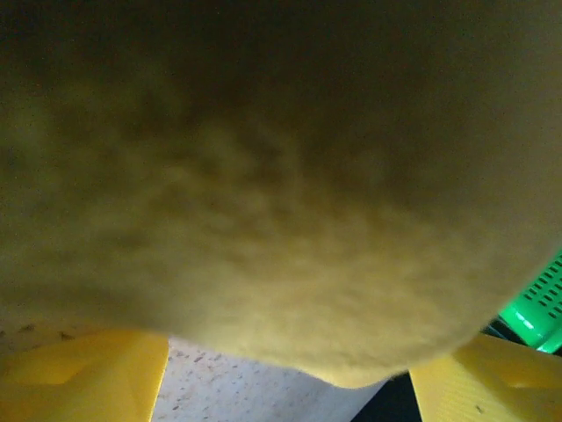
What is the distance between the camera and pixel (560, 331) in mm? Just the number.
312

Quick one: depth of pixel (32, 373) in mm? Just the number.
65

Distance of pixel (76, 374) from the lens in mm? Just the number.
64

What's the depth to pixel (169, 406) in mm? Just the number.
121

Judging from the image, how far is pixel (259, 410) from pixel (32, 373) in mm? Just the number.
153

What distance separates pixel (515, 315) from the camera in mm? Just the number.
344

